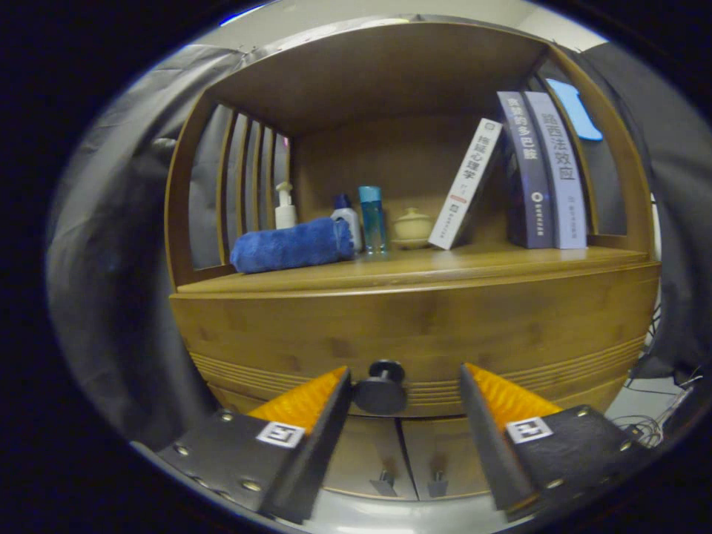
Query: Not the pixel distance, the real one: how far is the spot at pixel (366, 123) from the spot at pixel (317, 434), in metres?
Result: 0.643m
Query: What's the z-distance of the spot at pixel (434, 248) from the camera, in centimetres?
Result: 38.0cm
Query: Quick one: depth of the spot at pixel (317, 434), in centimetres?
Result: 7.3cm
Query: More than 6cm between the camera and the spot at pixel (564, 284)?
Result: yes
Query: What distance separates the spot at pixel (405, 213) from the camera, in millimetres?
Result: 504mm
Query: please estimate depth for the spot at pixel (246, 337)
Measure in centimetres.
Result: 21.2cm
